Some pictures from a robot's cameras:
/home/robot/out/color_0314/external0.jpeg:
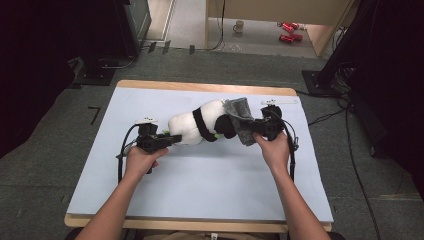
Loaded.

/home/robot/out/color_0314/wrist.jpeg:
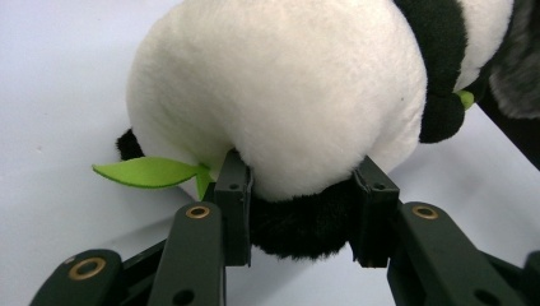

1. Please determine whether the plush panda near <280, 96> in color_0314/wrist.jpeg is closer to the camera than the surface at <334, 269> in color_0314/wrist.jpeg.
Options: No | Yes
Yes
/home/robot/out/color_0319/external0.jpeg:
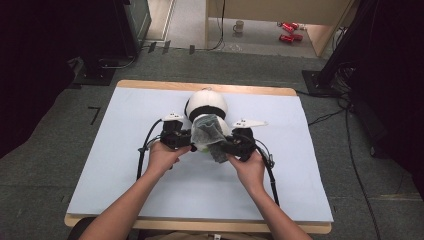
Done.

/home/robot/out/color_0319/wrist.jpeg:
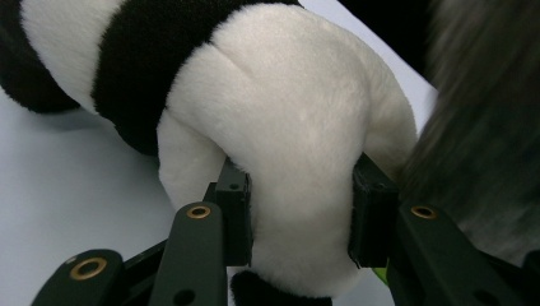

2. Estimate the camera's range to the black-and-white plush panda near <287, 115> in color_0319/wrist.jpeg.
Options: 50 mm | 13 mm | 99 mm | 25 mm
99 mm
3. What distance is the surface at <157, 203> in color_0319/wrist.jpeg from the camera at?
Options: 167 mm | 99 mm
167 mm
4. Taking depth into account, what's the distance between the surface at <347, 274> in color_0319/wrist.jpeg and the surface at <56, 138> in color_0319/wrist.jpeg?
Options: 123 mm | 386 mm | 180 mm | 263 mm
180 mm
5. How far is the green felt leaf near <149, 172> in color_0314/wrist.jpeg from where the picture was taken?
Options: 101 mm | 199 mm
101 mm
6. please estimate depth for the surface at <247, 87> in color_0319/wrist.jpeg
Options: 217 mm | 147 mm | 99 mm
99 mm
